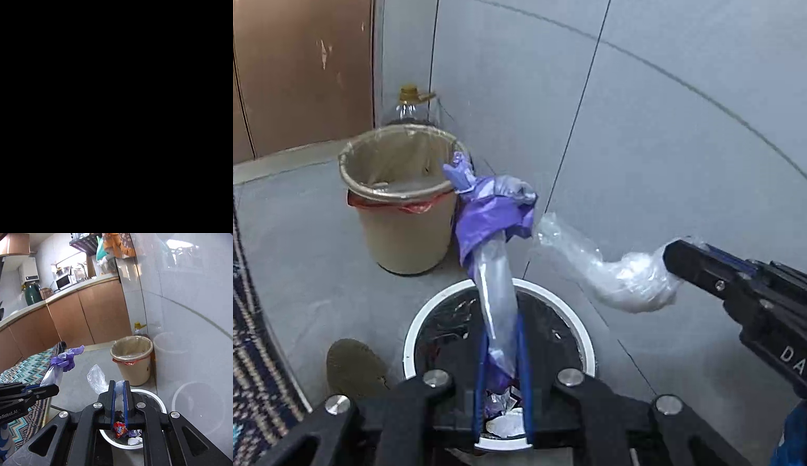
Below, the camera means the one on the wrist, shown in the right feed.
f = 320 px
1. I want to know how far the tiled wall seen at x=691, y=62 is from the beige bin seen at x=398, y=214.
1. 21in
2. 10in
1. 21in
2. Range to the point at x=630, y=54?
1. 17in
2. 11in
2. 11in
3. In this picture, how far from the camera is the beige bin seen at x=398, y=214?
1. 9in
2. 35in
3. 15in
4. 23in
4. 23in
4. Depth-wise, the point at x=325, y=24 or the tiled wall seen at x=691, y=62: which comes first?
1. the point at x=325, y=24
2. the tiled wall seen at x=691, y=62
2. the tiled wall seen at x=691, y=62
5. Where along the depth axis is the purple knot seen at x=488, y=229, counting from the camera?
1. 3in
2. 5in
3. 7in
2. 5in
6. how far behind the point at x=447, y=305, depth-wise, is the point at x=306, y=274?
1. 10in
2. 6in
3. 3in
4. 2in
1. 10in
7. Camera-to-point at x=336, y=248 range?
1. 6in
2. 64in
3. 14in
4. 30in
4. 30in
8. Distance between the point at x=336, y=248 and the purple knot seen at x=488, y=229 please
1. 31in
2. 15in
1. 31in
